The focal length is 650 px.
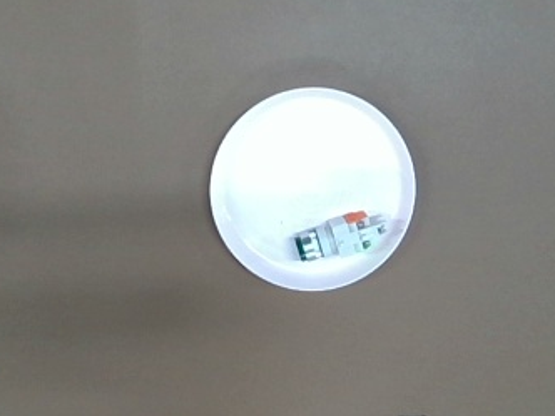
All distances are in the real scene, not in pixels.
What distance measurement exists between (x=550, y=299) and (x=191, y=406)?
35.7 centimetres

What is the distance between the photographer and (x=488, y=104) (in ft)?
1.94

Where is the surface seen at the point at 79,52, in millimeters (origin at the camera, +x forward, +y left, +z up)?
(577, 180, 141)

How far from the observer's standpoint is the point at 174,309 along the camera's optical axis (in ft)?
2.02

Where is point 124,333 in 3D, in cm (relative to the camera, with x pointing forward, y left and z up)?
(61.7, 14.7, -12.0)

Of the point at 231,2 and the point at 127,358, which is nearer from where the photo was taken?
the point at 231,2

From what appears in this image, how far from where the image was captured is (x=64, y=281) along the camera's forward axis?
608mm

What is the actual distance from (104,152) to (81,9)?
13.1cm

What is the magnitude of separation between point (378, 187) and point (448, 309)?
0.14 metres

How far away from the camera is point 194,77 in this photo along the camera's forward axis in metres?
0.58

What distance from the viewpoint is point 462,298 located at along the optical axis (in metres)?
0.62

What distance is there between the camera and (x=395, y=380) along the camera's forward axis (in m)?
0.63

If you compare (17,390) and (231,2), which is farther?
(17,390)

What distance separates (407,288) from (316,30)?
0.828 feet

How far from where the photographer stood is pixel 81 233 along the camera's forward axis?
1.974 ft

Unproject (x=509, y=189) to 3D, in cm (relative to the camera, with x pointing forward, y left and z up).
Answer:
(60.4, -21.2, 1.7)

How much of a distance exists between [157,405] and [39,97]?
0.31 metres

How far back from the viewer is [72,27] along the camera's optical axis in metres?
0.57

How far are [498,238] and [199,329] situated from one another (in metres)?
0.29

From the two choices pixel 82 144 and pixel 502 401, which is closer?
pixel 82 144

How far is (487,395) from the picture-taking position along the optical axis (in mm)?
633
